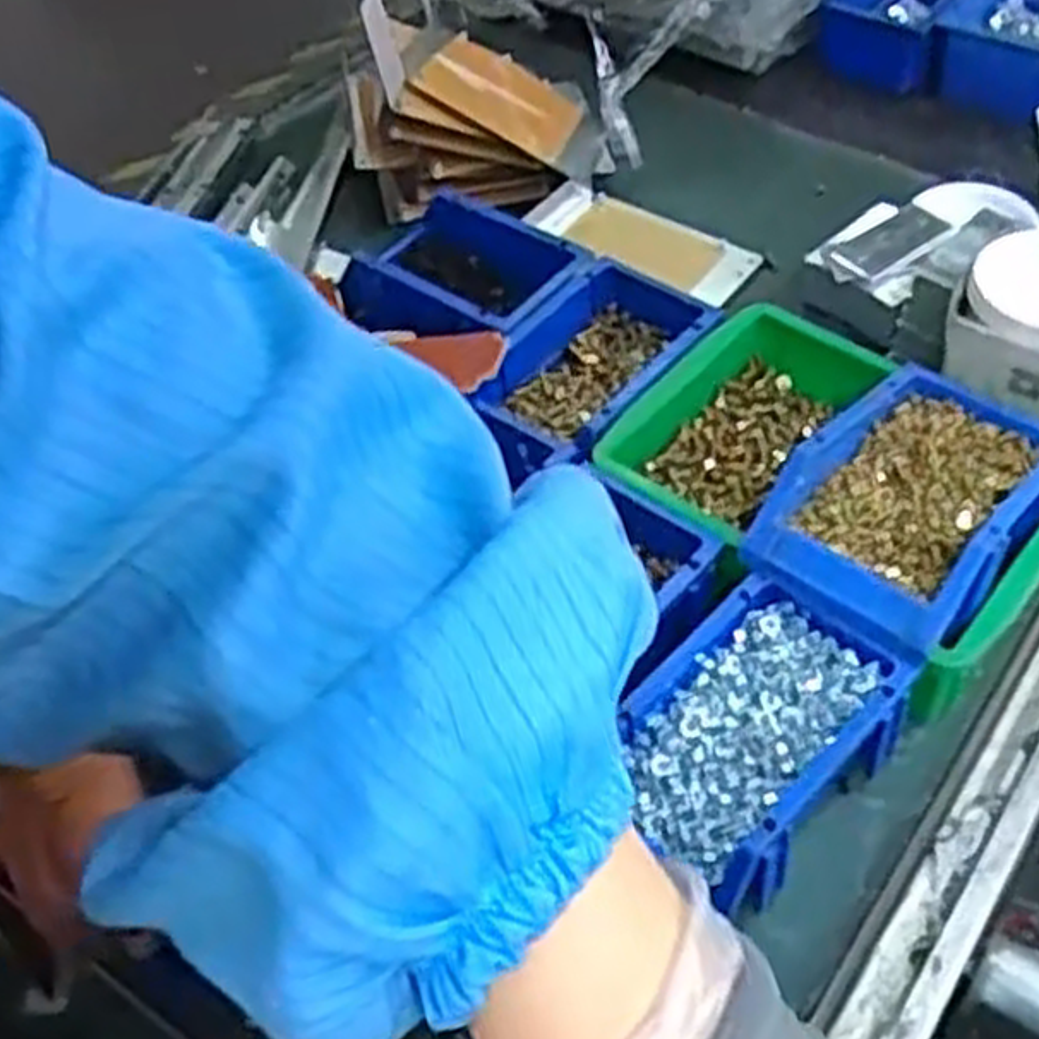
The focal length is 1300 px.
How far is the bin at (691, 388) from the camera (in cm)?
80.5
